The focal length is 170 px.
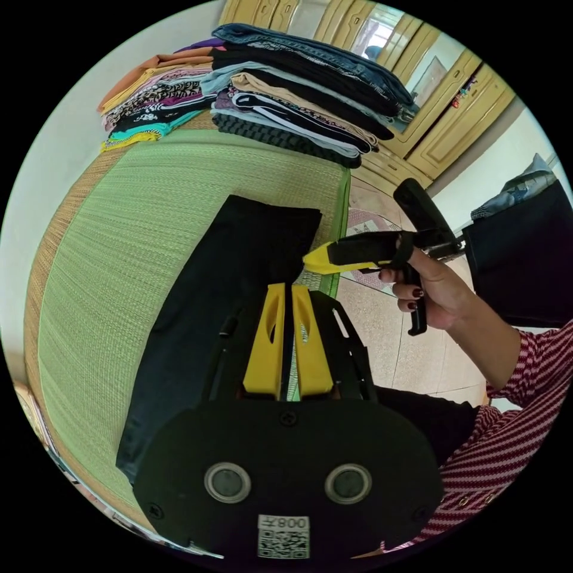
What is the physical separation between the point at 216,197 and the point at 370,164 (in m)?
1.180

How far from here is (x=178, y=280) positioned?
0.218 meters

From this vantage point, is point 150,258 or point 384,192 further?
point 384,192

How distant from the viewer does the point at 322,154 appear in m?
0.312

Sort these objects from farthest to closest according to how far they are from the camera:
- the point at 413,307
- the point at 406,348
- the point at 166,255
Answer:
the point at 406,348
the point at 166,255
the point at 413,307

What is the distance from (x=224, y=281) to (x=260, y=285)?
0.053 metres

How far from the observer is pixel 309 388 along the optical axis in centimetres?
6.2

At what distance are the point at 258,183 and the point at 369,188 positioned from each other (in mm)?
1173

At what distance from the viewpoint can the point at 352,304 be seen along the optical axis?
848mm

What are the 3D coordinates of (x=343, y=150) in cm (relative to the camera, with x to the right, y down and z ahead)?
(12.8, -32.9, 29.4)

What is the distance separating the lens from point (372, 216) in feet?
3.273

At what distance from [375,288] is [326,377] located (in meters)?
0.966

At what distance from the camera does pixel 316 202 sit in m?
0.289

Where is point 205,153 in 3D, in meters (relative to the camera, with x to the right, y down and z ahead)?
(-0.194, -0.324, 0.279)

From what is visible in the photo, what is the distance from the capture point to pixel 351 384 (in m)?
0.061

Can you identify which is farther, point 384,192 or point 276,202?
point 384,192

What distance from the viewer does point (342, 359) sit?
72 millimetres

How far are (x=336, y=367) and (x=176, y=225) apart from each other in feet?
1.011

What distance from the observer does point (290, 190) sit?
285mm

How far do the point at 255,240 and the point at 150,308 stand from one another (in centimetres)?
19.4

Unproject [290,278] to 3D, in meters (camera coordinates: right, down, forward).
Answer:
(0.004, -0.020, 0.245)

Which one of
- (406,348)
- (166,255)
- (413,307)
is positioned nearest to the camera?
(413,307)

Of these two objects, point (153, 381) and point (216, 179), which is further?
point (216, 179)
